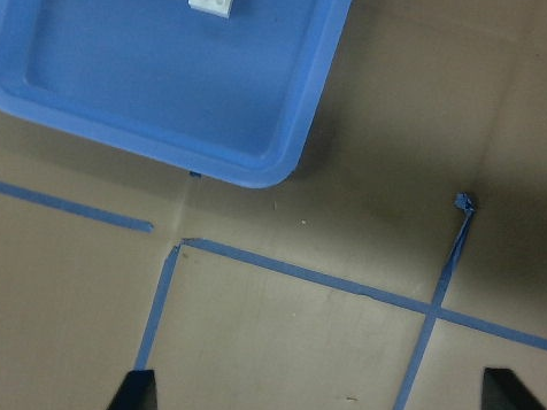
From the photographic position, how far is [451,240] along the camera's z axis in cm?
47.0

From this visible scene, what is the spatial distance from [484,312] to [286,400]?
0.196 m

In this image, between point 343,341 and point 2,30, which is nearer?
point 2,30

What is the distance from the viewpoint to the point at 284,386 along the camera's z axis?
49.2cm

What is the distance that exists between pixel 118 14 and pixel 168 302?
0.815ft

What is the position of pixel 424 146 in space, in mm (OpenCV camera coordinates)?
(130, -50, 455)

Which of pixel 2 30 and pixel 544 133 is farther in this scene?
pixel 544 133

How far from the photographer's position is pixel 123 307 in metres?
0.477

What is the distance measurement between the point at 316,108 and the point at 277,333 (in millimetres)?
203

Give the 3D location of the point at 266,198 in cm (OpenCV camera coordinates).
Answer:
(-0.6, -0.6, 46.1)

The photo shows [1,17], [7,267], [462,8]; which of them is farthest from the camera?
[7,267]

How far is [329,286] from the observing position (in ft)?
1.558

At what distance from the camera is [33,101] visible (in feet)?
1.364

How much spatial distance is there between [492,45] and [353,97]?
12.4 cm

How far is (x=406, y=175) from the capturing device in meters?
0.459

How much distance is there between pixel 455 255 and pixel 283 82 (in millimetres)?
214

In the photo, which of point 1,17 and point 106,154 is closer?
point 1,17

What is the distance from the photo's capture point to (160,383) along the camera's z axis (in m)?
0.490

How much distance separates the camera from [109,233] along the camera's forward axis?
0.465 metres

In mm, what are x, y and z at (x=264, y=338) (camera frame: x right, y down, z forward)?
(-8, 120, 484)

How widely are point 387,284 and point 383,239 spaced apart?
0.135ft

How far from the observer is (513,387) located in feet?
0.434

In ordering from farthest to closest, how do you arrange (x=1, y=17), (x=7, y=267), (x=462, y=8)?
(x=7, y=267) > (x=462, y=8) > (x=1, y=17)
